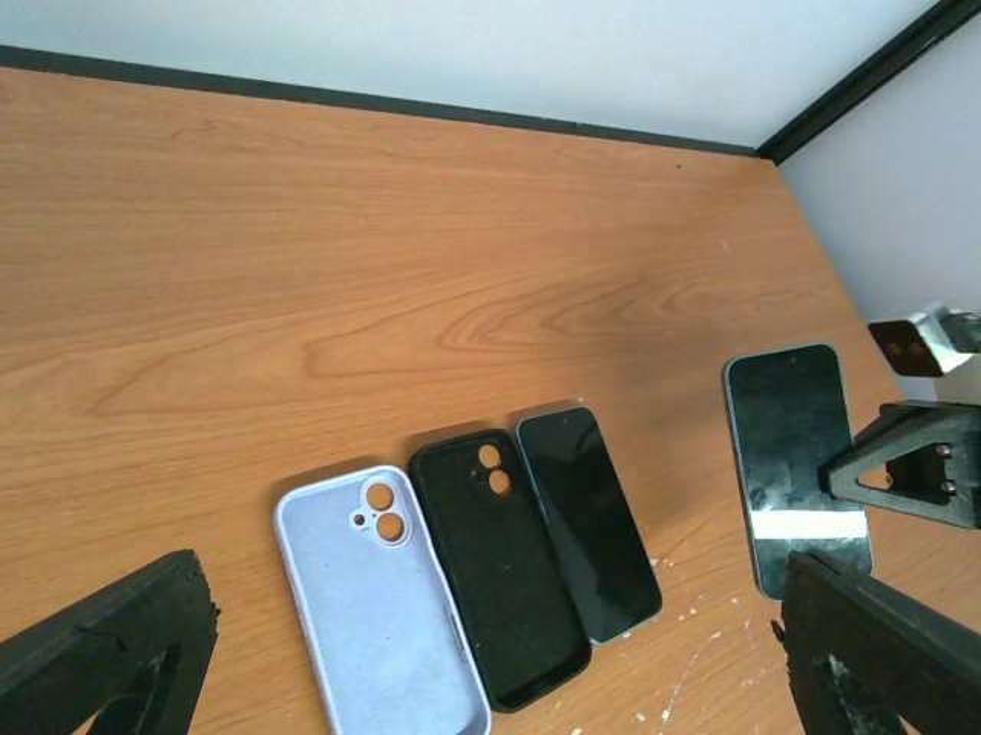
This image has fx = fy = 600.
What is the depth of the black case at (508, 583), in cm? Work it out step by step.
Real size ≈ 15.2 cm
Endpoints: (457, 438), (547, 693)
Size in pixels = √((547 - 457)² + (693 - 438)²) = 270 px
Depth = focal length · real size / size in pixels = 600 · 15.2 / 270 = 33.8 cm
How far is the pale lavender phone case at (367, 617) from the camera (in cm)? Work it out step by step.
Real size ≈ 7.9 cm
Endpoints: (306, 636), (449, 594)
Size in pixels = √((449 - 306)² + (636 - 594)²) = 149 px
Depth = focal length · real size / size in pixels = 600 · 7.9 / 149 = 31.8 cm
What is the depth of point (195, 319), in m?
0.327
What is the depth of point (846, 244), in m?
0.772
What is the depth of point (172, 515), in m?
0.283
